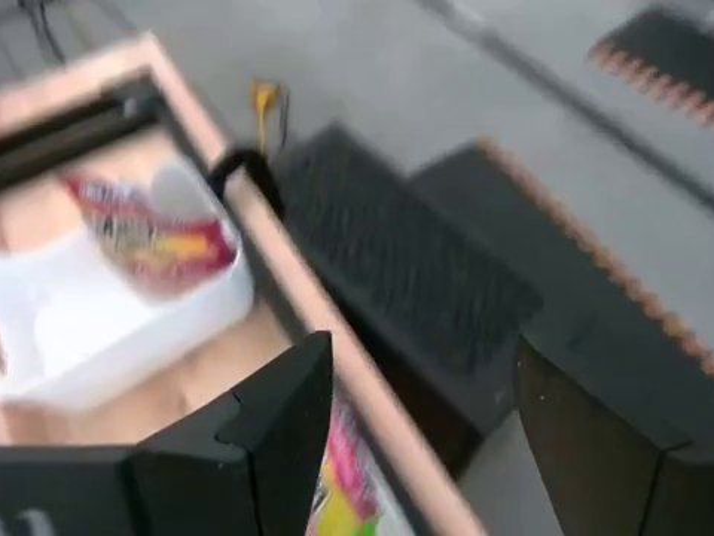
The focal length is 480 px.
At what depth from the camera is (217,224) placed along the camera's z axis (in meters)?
0.366

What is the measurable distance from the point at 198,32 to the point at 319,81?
2.144ft

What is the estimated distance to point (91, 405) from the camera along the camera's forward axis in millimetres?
387

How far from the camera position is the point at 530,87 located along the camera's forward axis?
1.800 m

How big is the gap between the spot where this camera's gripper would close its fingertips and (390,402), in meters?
0.276

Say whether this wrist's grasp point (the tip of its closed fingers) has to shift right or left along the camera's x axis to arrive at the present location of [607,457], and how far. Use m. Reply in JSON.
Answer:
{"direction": "right", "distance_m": 0.021}

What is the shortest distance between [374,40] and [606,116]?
97.9 cm

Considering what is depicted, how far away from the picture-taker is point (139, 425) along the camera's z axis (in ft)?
1.287

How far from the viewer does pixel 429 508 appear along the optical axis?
0.328 meters

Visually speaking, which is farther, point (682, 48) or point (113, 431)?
point (682, 48)

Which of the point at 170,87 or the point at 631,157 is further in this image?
the point at 631,157

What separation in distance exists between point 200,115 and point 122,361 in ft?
0.998

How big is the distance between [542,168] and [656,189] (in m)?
0.366

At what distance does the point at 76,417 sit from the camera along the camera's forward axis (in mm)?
400

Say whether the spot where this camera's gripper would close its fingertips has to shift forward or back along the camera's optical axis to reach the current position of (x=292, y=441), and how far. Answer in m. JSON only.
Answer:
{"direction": "back", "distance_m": 0.030}

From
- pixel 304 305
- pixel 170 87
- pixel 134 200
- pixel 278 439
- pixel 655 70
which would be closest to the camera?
pixel 278 439

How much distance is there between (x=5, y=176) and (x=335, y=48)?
170.5 cm

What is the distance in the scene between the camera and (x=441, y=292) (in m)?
0.728

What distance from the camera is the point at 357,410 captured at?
0.359m

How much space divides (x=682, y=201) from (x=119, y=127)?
1590mm

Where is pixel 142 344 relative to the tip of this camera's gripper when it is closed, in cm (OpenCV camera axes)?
(-17.5, 3.8, 25.4)

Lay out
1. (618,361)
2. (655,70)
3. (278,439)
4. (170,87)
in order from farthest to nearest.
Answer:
(655,70), (618,361), (170,87), (278,439)

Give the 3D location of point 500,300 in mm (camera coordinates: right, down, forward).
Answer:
(217, 48, 713)

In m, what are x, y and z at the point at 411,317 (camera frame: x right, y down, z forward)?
(0.082, 0.074, 0.710)

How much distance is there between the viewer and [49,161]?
0.544 metres

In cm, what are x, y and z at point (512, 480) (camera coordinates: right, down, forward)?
(36.1, 49.1, 108.5)

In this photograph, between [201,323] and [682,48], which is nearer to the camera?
[201,323]
